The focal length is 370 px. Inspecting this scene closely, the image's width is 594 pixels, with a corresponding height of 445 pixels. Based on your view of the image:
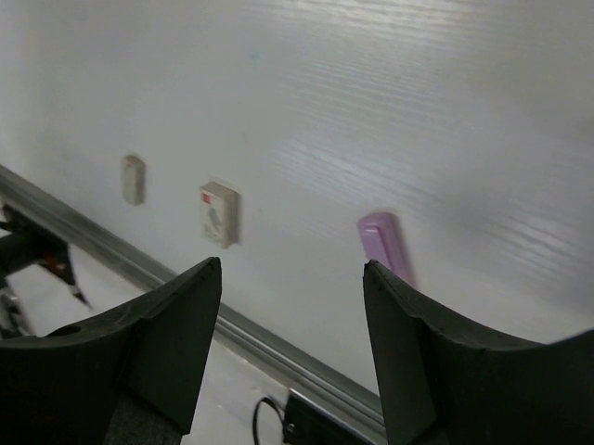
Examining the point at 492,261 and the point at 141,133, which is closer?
the point at 492,261

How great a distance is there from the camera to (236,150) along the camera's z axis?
0.968ft

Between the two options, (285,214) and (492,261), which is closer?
(492,261)

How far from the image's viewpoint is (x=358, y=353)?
319 mm

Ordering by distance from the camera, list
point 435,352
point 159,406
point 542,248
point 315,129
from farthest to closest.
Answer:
point 315,129 → point 542,248 → point 159,406 → point 435,352

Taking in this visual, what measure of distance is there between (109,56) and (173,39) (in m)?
0.09

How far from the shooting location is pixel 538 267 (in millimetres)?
208

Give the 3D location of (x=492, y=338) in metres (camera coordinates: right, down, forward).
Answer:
(0.036, 0.023, 0.069)

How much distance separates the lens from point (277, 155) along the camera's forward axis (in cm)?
27.5

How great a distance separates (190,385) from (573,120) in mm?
200

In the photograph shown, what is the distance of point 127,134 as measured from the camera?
0.36m

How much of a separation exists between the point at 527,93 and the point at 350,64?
97 millimetres

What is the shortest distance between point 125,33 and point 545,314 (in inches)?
14.89

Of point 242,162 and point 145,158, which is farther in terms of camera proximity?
point 145,158

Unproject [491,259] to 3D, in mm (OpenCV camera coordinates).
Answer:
(113, 24, 220)

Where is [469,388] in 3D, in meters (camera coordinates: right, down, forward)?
(0.024, 0.025, 0.053)

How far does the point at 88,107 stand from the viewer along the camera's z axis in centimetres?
38.1

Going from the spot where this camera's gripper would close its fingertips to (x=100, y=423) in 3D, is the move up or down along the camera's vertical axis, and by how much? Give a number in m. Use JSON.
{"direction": "down", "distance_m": 0.019}

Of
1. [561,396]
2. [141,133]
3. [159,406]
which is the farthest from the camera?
[141,133]

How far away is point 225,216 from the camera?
1.038ft

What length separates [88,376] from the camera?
0.195 ft

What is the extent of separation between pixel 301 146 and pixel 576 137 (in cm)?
16.0

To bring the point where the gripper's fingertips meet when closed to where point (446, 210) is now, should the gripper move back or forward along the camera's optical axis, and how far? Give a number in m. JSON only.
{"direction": "forward", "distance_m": 0.074}

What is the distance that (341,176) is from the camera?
9.95 inches

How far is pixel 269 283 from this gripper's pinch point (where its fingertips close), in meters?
0.20

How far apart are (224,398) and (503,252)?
41.9cm

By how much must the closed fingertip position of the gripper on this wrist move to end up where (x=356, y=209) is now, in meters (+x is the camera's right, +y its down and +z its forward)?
(0.042, -0.027, 0.108)
